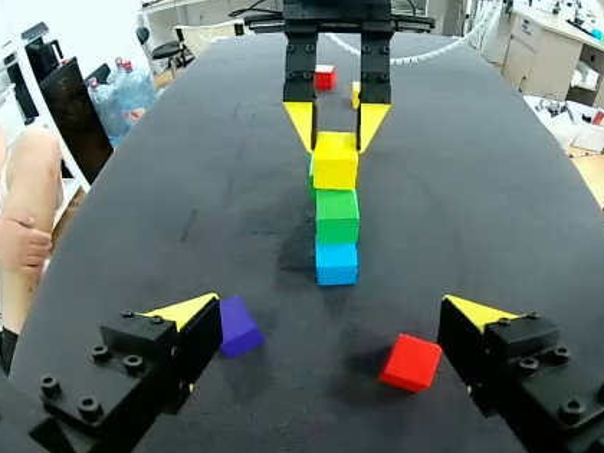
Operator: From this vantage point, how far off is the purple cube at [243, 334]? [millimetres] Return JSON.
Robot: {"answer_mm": 180}
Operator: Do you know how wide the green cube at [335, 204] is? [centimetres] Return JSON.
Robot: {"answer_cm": 2.9}
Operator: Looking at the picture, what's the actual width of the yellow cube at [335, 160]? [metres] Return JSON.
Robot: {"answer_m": 0.031}
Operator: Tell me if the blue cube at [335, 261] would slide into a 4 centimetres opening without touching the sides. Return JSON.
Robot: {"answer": true}
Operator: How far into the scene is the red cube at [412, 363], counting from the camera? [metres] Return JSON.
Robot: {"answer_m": 0.163}
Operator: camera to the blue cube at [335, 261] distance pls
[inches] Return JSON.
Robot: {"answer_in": 8.5}
